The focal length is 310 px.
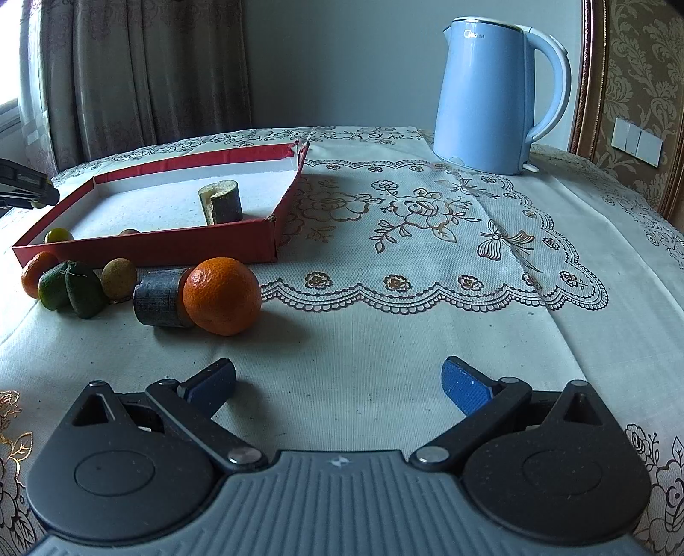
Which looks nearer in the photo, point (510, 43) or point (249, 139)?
point (510, 43)

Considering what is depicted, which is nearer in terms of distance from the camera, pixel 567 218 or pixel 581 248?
pixel 581 248

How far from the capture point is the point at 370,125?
104.8cm

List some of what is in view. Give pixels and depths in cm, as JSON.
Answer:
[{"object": "tray", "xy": [150, 245], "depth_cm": 20.6}, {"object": "blue kettle", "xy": [491, 89], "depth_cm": 33.6}, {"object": "brownish small fruit", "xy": [119, 277], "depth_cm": 18.8}]

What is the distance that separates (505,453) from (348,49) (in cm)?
120.8

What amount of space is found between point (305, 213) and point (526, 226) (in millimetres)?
215

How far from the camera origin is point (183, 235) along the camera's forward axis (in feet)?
0.66

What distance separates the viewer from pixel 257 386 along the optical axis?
14.9cm

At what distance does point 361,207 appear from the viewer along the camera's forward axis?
29.2cm

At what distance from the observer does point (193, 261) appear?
0.22 m

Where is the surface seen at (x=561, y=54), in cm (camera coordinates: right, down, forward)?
(29.0, -29.9, 25.5)

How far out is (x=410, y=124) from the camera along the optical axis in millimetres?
987

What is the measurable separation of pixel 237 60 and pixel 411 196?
1217 mm

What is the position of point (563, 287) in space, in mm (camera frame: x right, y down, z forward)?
(175, 2, 206)

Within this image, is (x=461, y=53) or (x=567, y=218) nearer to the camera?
(x=567, y=218)

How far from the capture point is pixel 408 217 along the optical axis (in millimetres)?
281

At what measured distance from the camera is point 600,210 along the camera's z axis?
0.33 meters

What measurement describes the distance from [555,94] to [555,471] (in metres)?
0.46
